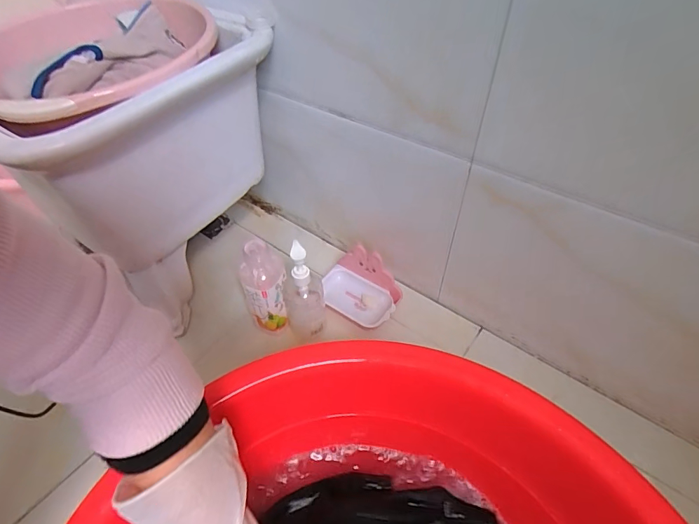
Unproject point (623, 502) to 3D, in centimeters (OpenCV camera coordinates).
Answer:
(22.7, 20.1, 35.4)

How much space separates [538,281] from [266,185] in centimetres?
54.4

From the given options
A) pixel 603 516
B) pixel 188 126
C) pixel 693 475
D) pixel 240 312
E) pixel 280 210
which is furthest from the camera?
pixel 280 210

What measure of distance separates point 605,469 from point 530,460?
0.066 meters

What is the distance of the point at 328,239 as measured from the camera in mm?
836

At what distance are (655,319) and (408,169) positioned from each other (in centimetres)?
35.7

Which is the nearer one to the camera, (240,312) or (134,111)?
(134,111)

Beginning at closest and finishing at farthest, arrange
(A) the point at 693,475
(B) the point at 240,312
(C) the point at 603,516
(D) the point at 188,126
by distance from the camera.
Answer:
(C) the point at 603,516 → (D) the point at 188,126 → (A) the point at 693,475 → (B) the point at 240,312

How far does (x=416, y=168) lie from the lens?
1.911ft

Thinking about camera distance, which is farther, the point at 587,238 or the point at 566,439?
the point at 587,238

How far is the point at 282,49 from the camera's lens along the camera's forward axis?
0.591 metres

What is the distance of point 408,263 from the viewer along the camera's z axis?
72.4 centimetres

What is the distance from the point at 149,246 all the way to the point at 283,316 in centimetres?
23.7

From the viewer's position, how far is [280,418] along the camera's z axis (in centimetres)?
44.6

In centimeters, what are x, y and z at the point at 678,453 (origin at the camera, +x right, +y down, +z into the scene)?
(42.7, 25.1, 56.2)

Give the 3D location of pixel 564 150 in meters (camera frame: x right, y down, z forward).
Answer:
(0.280, -0.148, 0.553)

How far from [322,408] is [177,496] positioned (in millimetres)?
213

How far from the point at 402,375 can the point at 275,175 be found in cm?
52.0

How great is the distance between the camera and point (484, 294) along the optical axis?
659 mm

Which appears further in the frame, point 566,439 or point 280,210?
point 280,210

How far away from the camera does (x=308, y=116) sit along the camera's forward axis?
2.119ft

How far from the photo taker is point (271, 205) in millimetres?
889

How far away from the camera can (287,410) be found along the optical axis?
44.3 centimetres
